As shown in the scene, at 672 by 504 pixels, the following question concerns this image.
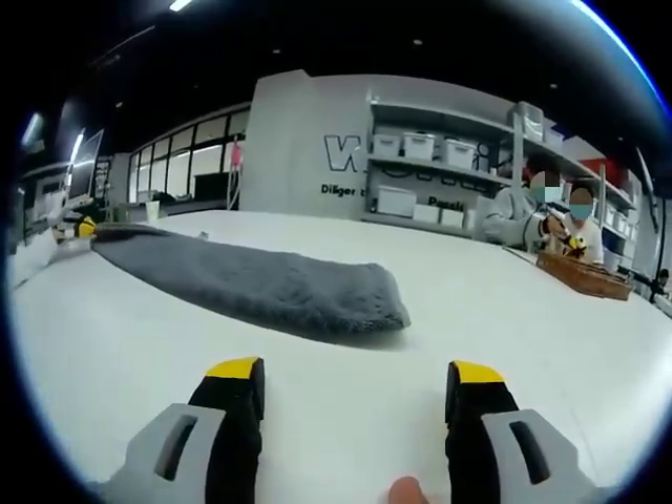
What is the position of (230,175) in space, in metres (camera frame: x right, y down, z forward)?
(-1.539, -1.131, 2.493)

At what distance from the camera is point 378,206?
2.185 m

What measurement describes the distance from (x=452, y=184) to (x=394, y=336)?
2.618 meters

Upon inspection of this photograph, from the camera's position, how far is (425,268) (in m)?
0.380

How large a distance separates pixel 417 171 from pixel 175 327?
2.649 metres

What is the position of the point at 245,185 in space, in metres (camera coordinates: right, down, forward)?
(-1.390, -1.040, 2.685)

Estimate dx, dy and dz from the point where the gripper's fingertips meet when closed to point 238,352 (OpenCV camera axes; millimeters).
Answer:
(-87, 9, 7)

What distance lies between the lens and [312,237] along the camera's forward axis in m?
0.540

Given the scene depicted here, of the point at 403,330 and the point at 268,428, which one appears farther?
the point at 403,330

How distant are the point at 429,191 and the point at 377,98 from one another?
1.219 meters

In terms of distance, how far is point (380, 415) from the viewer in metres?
0.099

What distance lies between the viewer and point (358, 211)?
2636 millimetres

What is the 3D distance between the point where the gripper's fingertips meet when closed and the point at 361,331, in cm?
5.3

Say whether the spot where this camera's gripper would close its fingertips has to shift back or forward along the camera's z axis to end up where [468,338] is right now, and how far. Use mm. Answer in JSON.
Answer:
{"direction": "forward", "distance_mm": 45}

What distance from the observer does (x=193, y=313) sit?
0.166 meters

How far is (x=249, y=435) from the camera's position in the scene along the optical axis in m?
0.062

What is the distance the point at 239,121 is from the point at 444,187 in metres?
3.606

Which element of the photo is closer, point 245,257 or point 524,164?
point 245,257

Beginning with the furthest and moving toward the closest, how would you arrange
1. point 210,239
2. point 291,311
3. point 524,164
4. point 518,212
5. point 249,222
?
point 524,164 > point 518,212 > point 249,222 > point 210,239 > point 291,311

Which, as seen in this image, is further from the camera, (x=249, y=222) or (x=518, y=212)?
(x=518, y=212)

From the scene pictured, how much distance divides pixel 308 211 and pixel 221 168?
227.6 centimetres

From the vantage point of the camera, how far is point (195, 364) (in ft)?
0.362

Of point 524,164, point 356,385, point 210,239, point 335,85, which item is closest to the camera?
point 356,385

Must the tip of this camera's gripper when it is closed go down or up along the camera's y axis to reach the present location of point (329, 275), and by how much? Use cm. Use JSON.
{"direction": "up", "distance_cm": 3.9}

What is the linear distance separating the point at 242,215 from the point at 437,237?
82.0cm

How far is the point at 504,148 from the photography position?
198.2cm

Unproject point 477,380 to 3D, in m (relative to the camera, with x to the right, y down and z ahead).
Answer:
(0.061, 0.055, 0.079)
